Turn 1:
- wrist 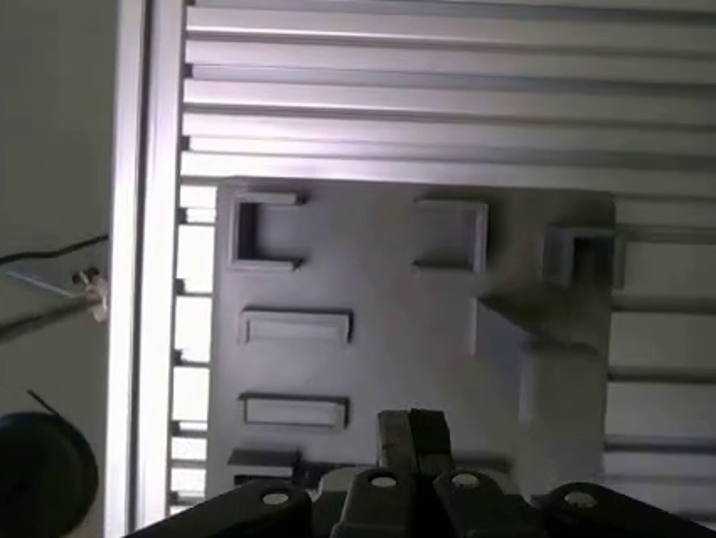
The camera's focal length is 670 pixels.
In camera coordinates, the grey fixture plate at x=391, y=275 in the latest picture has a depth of 36.1 cm.
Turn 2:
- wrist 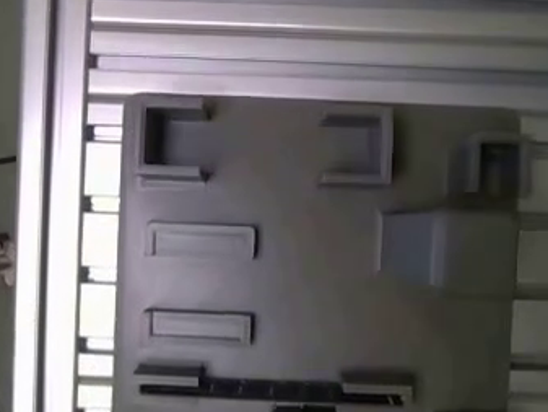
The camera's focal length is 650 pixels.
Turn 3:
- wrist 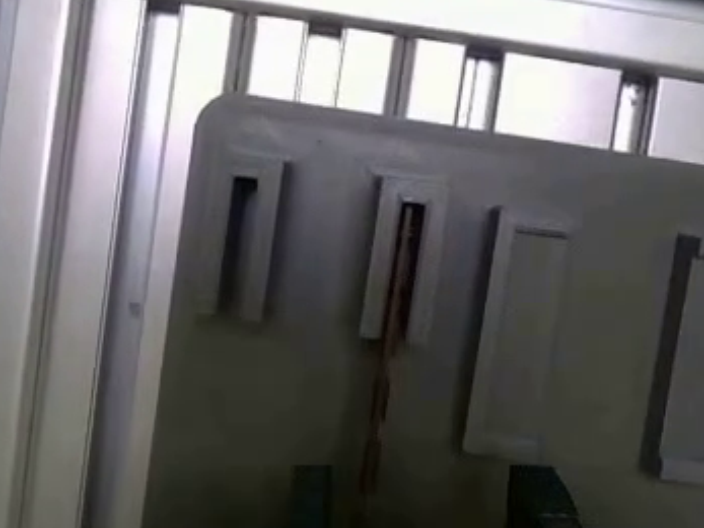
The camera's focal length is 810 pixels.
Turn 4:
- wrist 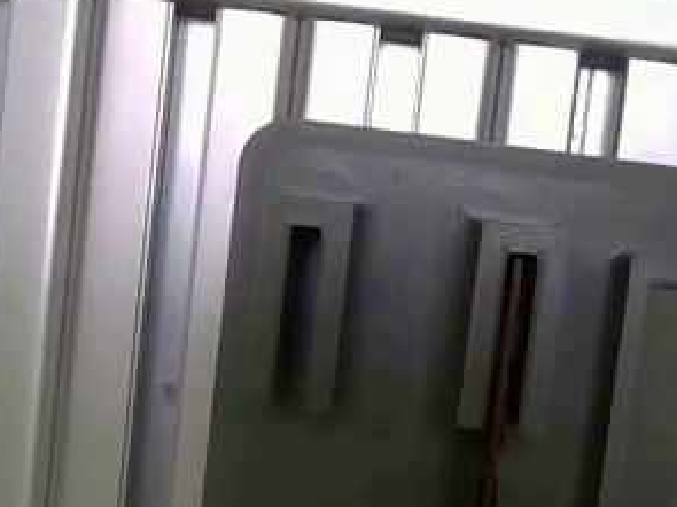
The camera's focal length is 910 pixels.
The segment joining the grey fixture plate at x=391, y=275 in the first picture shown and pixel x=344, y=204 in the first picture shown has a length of 4.6 cm.
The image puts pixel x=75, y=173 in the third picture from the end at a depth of 35.7 cm.
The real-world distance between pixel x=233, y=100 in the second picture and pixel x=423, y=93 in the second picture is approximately 10.5 cm.
